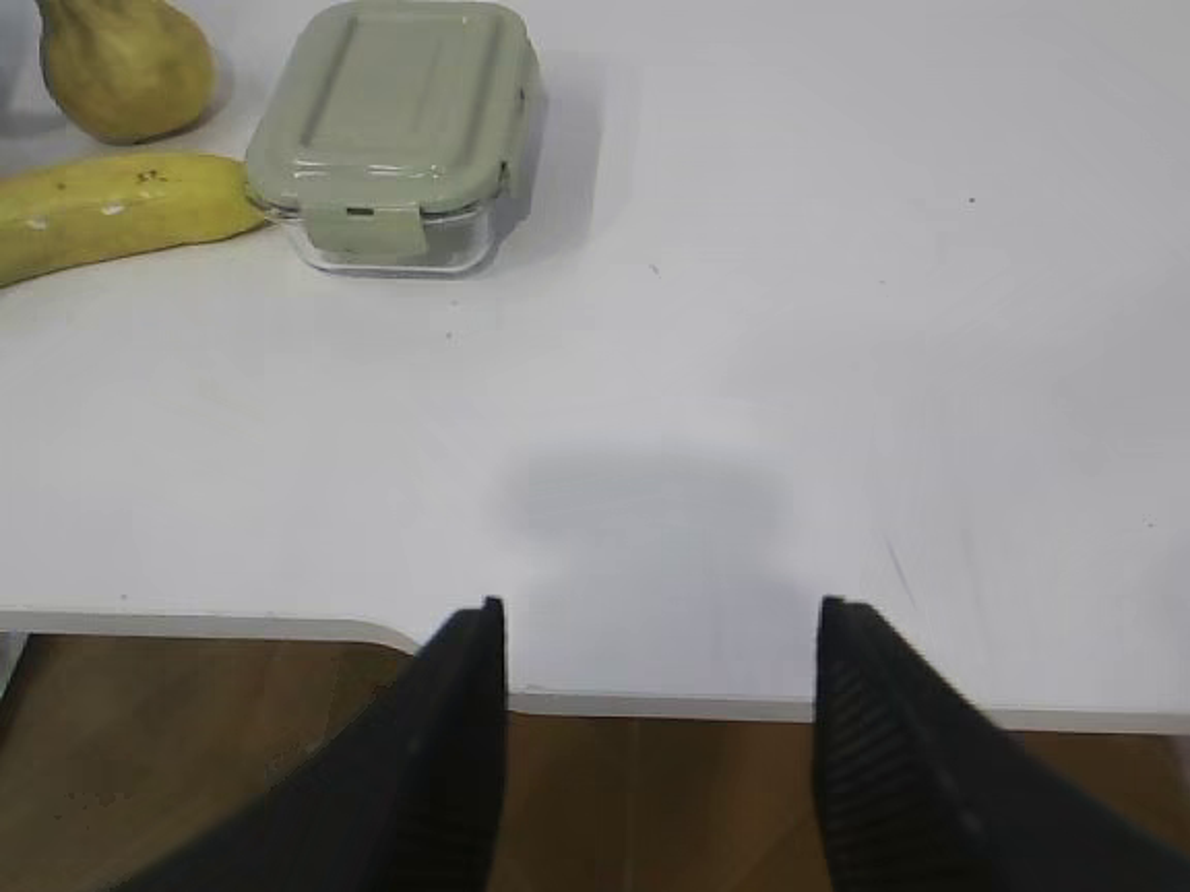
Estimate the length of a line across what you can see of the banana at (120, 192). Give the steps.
Physical size ≈ 4.2 cm
Edge pixels: (113, 156), (134, 255)
Apparent size = √((134 − 113)² + (255 − 156)²) = 101 px
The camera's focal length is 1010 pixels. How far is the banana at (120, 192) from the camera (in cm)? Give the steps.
Depth = focal length × physical size ÷ apparent size = 1010 × 4.2 ÷ 101 = 42.0 cm
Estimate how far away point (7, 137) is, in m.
0.486
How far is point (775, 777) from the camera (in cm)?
119.9
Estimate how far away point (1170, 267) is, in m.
0.450
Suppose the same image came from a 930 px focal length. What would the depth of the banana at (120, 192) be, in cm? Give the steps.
Depth = focal length × physical size ÷ apparent size = 930 × 4.2 ÷ 101 = 38.7 cm
